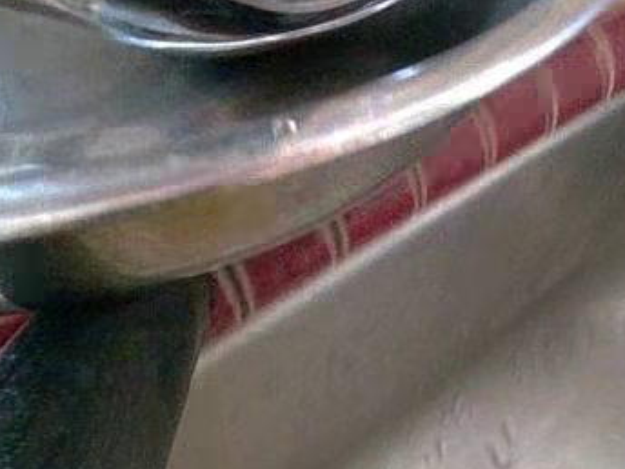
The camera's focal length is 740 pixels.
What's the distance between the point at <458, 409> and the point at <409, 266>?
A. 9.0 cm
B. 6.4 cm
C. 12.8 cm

C.

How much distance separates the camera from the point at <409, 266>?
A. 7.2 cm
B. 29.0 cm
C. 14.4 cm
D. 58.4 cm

C.

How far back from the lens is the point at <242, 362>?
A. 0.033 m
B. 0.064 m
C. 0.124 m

C.

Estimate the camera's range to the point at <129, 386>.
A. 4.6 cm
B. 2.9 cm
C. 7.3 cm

C.

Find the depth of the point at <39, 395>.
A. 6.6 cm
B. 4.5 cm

A.

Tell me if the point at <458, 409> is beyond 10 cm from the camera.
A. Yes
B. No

A.

